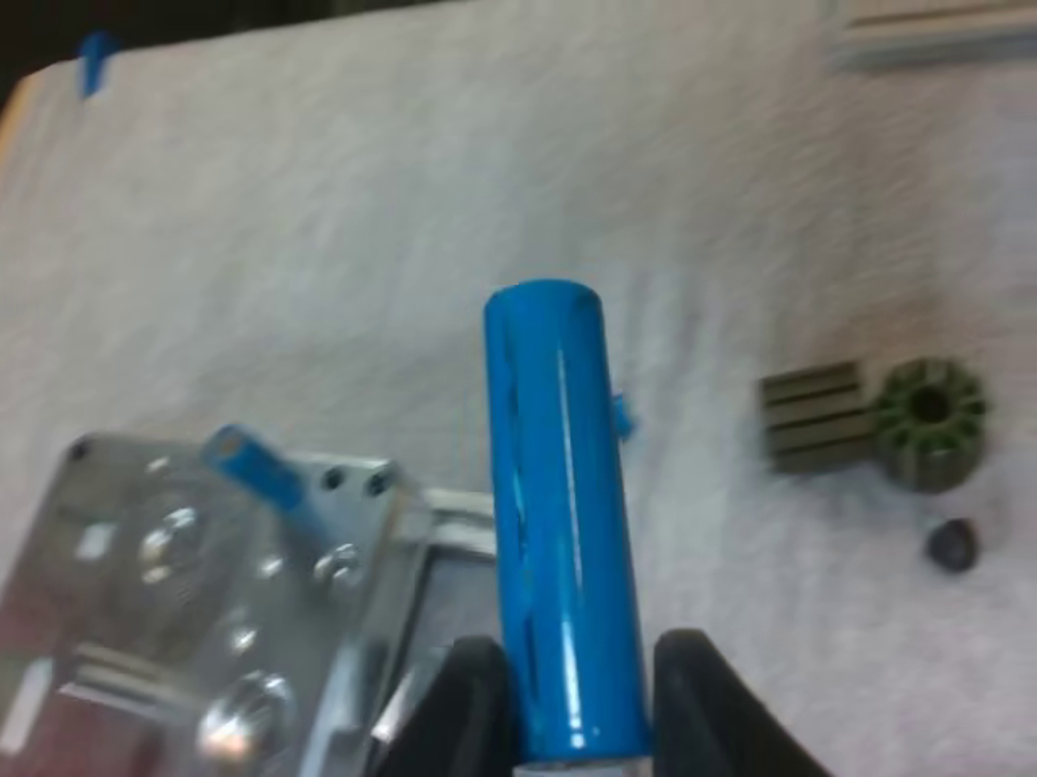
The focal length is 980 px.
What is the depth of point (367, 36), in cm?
62.8
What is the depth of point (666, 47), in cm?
53.9
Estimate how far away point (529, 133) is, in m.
0.55
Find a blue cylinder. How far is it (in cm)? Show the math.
Pixel: (563, 546)
Edges: (497, 527), (624, 514)
Span in pixels = √((624 - 497)² + (527 - 514)²) = 128 px
True span ≈ 1.4 cm
Distance from the camera = focal length · true span / span in pixels = 980 · 1.4 / 128 = 10.7 cm
